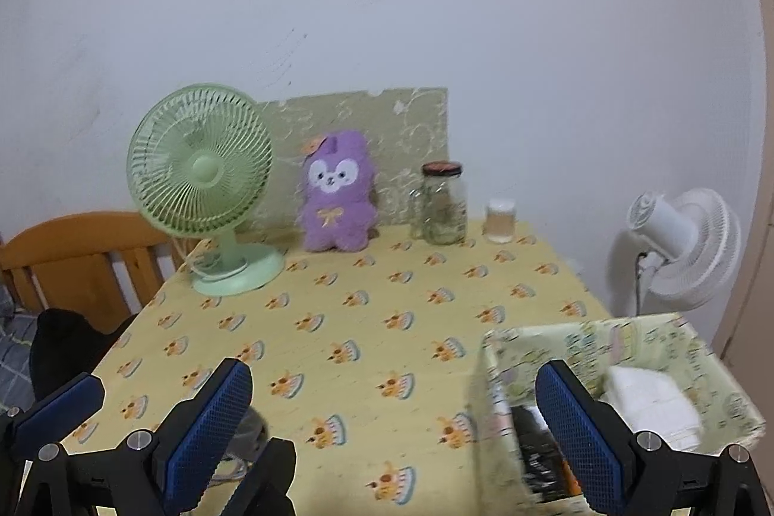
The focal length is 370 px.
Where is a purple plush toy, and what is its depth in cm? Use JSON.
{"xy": [337, 215], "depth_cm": 63.8}
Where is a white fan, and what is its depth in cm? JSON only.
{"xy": [694, 234], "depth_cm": 59.1}
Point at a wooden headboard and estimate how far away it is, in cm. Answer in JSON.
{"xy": [84, 274], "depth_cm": 74.5}
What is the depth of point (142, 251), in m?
0.732
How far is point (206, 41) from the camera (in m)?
0.575
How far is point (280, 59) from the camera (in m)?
0.611
